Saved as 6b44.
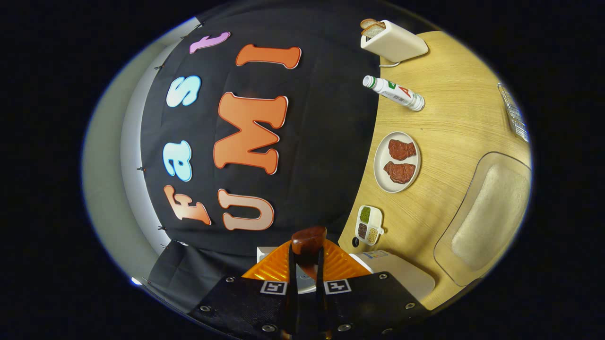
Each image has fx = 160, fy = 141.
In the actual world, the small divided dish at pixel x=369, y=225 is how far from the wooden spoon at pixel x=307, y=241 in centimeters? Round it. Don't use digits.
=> fifty-three centimetres
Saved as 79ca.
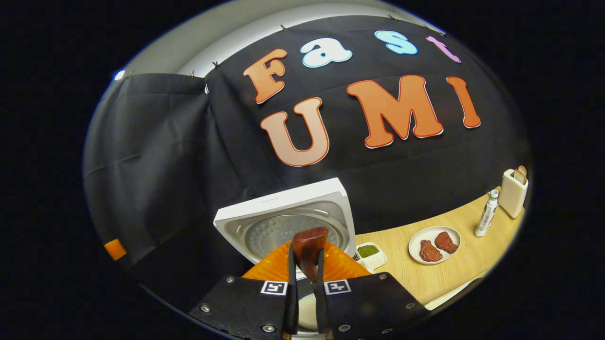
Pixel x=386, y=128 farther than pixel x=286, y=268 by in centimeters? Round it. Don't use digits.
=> forty-three centimetres
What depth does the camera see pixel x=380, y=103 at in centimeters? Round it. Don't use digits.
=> fifty centimetres
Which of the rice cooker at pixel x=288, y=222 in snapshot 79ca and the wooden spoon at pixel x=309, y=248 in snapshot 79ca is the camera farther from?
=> the rice cooker
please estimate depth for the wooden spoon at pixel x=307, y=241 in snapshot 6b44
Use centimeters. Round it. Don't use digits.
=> eleven centimetres
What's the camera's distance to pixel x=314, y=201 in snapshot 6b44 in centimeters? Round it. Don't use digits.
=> seventy-seven centimetres
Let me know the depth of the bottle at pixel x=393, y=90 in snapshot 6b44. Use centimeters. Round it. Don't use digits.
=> twenty-nine centimetres
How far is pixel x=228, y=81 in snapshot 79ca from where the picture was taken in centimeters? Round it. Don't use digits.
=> sixty-nine centimetres
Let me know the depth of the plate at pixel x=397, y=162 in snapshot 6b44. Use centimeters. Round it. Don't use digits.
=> forty-four centimetres
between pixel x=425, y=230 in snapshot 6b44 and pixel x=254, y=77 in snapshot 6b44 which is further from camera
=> pixel x=254, y=77 in snapshot 6b44
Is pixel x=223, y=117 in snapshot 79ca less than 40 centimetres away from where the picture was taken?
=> no
